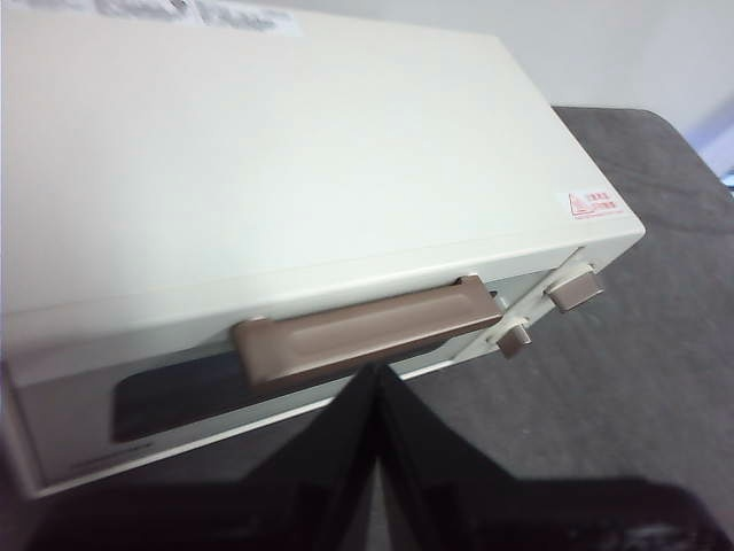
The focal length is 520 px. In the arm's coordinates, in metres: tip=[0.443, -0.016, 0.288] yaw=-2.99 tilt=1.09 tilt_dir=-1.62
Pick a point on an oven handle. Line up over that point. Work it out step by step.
Oven handle: pixel (367, 330)
Spot straight below the gripper: (311, 488)
Offset right in the image ~ 0.022 m
Offset up in the image ~ 0.073 m
Image right, in the arm's axes = (cos(yaw), sin(yaw)) = (cos(-2.99), sin(-2.99)) = (-0.989, -0.151)
Image up, in the arm's axes = (-sin(yaw), cos(yaw)) = (0.151, -0.989)
Move = offset right * image right + offset up * image up = 0.022 * (-0.989, -0.151) + 0.073 * (0.151, -0.989) = (-0.011, -0.076) m
Target = tip + move = (0.443, -0.016) + (-0.011, -0.076) = (0.432, -0.092) m
Distance to move = sqrt((-0.011)**2 + (-0.076)**2) = 0.077 m
Lined up before the move (within 0.02 m)? 0.077 >= 0.02, so no
